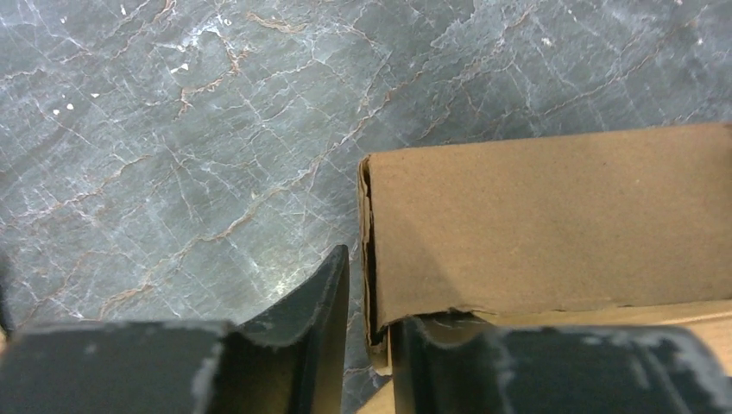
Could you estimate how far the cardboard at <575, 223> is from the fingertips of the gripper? 3.1 in.
